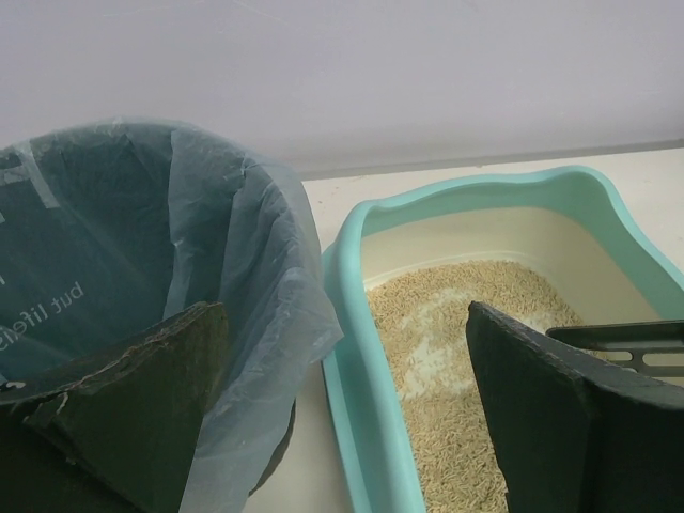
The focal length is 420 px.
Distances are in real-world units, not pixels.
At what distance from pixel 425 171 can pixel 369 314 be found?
1.266 ft

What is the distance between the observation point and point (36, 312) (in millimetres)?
299

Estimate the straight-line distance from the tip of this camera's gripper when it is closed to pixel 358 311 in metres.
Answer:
0.181

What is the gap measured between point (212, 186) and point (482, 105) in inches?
18.68

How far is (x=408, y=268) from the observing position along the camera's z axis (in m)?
0.521

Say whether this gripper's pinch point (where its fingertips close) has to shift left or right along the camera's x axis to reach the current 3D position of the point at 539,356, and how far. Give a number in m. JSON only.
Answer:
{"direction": "right", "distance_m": 0.044}

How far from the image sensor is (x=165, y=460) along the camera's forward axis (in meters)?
0.104

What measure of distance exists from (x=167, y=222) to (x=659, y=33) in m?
0.662

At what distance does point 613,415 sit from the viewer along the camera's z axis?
0.221 feet

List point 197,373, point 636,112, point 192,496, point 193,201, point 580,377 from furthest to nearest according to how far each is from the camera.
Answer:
point 636,112 → point 193,201 → point 192,496 → point 197,373 → point 580,377

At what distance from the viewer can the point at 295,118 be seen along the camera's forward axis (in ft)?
1.903

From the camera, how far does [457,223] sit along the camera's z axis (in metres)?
0.486

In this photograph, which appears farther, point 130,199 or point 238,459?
point 130,199

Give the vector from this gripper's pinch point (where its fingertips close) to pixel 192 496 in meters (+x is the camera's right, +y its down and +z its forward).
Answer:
(-0.058, 0.073, 0.010)

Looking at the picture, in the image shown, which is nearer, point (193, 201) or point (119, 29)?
point (193, 201)

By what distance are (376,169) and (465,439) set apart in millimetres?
412

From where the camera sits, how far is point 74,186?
28.8cm

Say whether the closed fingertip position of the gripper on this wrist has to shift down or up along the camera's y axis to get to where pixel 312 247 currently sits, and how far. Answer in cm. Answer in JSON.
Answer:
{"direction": "up", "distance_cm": 2.6}

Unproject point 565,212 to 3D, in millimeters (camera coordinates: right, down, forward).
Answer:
(240, -52, 448)

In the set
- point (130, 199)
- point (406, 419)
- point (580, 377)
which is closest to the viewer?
point (580, 377)

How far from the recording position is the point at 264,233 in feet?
0.824

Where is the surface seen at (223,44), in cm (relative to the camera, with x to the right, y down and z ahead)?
(-13.9, -25.3, 48.6)

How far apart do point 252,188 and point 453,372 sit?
31.3 cm

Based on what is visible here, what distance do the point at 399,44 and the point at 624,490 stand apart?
0.543 metres

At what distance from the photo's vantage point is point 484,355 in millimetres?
130

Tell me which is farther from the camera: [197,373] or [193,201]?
[193,201]

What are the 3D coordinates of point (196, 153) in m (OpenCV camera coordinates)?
(-0.094, -0.069, 0.268)
